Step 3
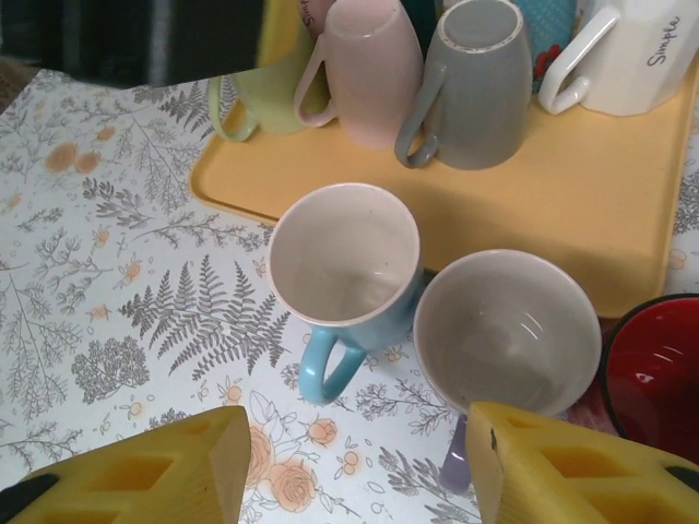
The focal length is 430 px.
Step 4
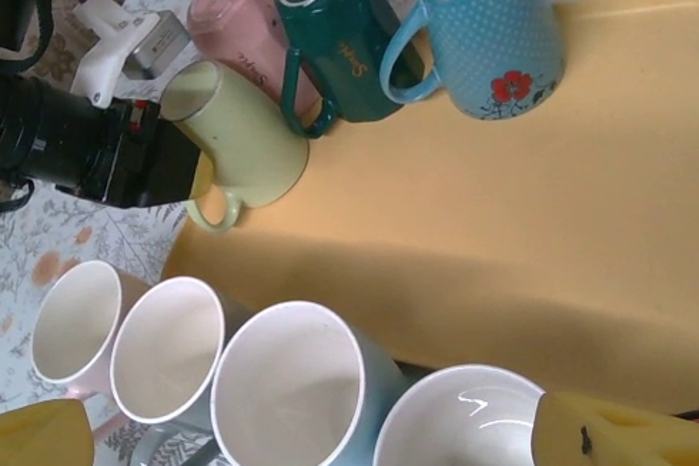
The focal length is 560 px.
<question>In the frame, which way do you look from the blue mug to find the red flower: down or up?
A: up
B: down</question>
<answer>B</answer>
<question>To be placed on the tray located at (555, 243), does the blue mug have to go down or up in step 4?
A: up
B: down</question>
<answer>B</answer>
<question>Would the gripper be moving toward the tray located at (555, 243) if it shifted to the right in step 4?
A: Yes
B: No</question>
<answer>A</answer>
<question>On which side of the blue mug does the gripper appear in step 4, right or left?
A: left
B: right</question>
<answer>A</answer>
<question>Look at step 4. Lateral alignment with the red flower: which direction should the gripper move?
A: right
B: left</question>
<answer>A</answer>
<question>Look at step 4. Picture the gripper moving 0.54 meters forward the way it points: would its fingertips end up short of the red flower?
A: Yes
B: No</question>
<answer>B</answer>
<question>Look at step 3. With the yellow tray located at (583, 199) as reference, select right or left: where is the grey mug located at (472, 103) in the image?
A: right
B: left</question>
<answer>B</answer>
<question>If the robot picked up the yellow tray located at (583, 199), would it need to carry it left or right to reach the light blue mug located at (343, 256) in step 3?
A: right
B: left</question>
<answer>B</answer>
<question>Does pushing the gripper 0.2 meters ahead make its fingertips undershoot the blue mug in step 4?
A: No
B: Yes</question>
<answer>B</answer>
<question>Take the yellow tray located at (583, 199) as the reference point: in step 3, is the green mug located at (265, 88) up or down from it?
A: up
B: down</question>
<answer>A</answer>
